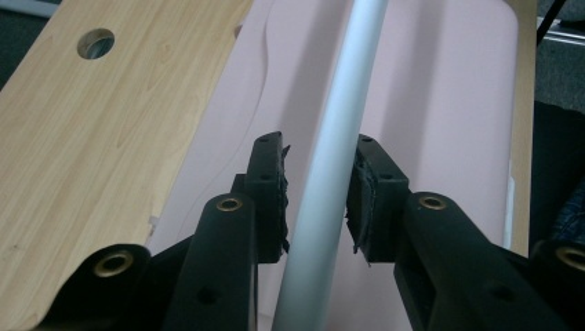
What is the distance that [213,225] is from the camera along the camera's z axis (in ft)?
0.231

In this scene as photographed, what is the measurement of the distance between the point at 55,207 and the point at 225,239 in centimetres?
33.8

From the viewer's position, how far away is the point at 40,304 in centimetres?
27.9

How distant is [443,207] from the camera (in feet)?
0.248

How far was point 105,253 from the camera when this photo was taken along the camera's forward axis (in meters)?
0.063

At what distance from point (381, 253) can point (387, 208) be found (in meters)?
0.014

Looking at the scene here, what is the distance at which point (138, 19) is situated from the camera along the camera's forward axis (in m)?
0.388

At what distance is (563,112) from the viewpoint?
40.2 centimetres

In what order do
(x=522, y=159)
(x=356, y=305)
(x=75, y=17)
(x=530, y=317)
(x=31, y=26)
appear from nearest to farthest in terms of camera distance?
(x=530, y=317)
(x=356, y=305)
(x=522, y=159)
(x=75, y=17)
(x=31, y=26)

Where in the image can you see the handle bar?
(345,104)

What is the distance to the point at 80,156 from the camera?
1.076 ft

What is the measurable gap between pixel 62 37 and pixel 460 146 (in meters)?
0.478

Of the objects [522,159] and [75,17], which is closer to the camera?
[522,159]

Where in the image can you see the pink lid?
[427,83]

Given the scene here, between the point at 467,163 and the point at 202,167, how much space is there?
0.162 m

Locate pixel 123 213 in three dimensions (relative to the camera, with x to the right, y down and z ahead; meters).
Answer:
(-0.172, 0.048, 0.302)

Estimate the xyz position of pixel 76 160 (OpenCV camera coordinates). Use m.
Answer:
(-0.238, -0.005, 0.327)

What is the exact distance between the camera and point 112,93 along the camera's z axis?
1.159 ft
